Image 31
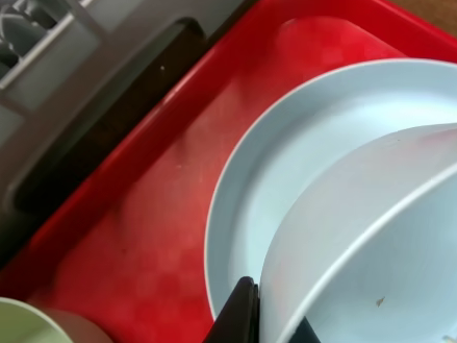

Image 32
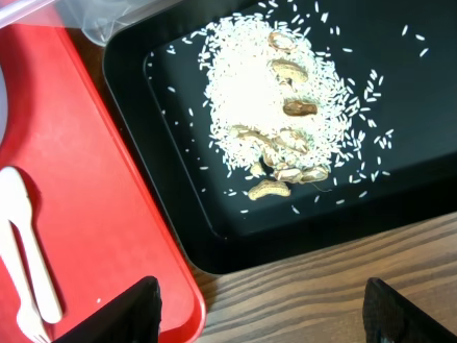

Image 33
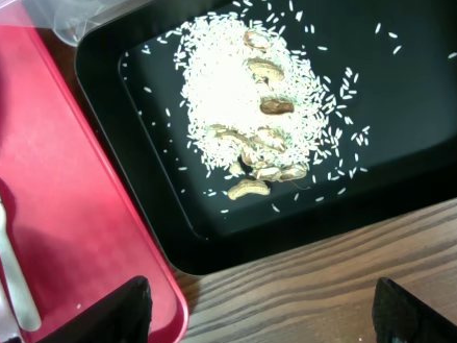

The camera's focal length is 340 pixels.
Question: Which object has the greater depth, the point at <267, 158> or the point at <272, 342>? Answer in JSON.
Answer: {"estimate": "point at <272, 342>"}

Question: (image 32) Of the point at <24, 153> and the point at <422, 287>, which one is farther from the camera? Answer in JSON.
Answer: {"estimate": "point at <24, 153>"}

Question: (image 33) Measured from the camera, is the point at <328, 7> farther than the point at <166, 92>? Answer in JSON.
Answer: {"estimate": false}

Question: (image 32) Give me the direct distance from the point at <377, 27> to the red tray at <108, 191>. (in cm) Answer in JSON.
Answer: {"estimate_cm": 24.8}

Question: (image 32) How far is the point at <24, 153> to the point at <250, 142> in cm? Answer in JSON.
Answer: {"estimate_cm": 19.9}

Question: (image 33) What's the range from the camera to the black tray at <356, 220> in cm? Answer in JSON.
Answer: {"estimate_cm": 23.8}

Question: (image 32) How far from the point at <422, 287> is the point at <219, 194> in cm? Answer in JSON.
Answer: {"estimate_cm": 18.7}

